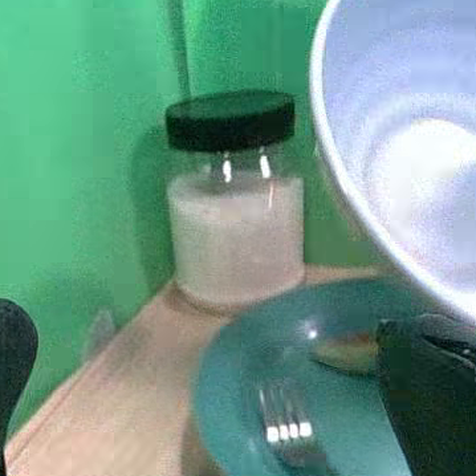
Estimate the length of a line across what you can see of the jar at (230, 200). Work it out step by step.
Actual size: about 10.5 cm
Opposite edges: (170, 206), (301, 195)
Size in the image = sqrt((301 - 170)^2 + (206 - 195)^2) = 131 px
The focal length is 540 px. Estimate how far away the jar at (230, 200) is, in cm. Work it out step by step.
Depth = focal length * actual size / size in the image = 540 * 10.5 / 131 = 43.3 cm
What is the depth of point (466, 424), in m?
0.073
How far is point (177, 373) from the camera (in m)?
0.375
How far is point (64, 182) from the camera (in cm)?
36.3
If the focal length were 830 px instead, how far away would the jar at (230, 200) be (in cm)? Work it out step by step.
Depth = focal length * actual size / size in the image = 830 * 10.5 / 131 = 66.5 cm
